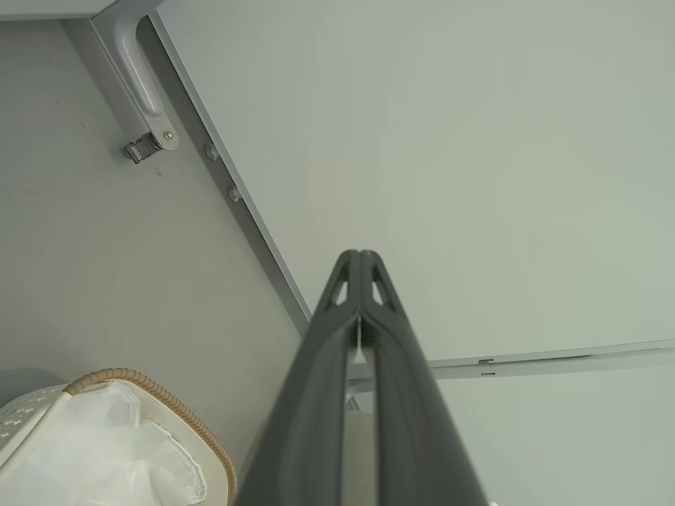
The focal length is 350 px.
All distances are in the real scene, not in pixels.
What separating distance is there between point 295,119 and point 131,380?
437mm

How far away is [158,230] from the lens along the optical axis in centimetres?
56.0

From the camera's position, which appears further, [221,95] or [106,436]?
[221,95]

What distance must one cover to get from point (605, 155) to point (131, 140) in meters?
0.718

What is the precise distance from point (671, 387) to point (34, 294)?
3.864 feet

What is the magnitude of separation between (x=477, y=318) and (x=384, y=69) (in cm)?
53.4

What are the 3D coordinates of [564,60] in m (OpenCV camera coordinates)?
(0.302, -0.258, 0.433)

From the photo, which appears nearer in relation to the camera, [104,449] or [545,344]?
[104,449]

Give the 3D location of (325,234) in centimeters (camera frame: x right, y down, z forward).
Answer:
(-2.4, -3.8, 69.5)

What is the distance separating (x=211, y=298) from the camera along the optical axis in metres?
0.646

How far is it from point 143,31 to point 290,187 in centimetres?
34.7

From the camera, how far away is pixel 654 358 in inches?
27.64

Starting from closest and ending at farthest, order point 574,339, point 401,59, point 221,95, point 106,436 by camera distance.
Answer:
1. point 106,436
2. point 401,59
3. point 221,95
4. point 574,339

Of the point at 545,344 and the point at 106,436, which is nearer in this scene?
the point at 106,436

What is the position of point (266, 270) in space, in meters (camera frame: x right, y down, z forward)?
(-0.167, 0.040, 0.817)

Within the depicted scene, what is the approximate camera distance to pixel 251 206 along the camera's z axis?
69.3 centimetres

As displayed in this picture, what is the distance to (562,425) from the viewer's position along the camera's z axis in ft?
2.878

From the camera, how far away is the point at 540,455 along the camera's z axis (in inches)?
37.96

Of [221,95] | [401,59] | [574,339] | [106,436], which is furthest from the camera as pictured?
[574,339]

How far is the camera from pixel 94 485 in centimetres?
38.2

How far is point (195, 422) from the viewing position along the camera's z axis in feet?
1.326

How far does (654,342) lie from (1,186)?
3.643 ft

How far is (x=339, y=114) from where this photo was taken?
54.9cm
